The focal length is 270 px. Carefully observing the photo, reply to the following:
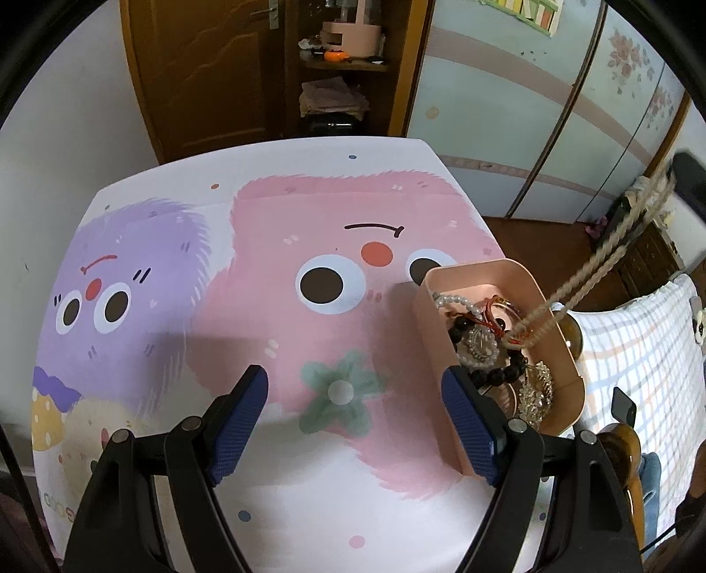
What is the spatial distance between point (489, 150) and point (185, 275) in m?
1.208

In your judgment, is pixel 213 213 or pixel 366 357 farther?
pixel 213 213

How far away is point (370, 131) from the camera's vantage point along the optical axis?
3.299 feet

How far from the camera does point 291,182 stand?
0.342 meters

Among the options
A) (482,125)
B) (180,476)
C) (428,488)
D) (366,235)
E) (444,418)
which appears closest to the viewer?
(180,476)

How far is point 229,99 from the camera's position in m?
1.076

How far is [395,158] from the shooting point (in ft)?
1.297

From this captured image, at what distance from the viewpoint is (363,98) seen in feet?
3.151

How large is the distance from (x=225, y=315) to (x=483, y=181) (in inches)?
50.79

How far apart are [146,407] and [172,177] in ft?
1.172

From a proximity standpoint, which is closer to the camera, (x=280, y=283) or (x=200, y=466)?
(x=200, y=466)

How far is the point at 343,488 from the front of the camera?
0.569 feet

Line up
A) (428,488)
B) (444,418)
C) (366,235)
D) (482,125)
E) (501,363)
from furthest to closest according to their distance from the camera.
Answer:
1. (482,125)
2. (366,235)
3. (501,363)
4. (444,418)
5. (428,488)

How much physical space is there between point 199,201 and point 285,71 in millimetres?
1257

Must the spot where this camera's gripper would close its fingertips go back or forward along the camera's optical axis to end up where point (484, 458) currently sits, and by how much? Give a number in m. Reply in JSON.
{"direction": "back", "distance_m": 0.064}

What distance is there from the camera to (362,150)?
0.399 m

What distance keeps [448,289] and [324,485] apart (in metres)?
0.216

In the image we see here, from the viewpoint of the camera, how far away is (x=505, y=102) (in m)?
0.721

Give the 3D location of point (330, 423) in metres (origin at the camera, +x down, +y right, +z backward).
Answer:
(0.099, -0.017, -0.200)

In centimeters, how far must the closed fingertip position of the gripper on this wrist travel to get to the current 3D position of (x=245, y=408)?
5.7

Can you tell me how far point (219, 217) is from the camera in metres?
0.301

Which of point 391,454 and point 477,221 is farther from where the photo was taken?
point 477,221

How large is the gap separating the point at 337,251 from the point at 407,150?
0.266 metres

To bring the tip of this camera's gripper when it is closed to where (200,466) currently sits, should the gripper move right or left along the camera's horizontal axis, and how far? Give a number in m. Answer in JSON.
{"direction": "left", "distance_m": 0.041}

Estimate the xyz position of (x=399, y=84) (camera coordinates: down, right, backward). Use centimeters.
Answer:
(-68.8, 15.3, -65.9)

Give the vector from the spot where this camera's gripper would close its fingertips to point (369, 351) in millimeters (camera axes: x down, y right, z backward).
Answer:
(11, 16, -102)

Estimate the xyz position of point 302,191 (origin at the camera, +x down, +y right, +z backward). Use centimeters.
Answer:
(-14.0, -6.3, -33.2)
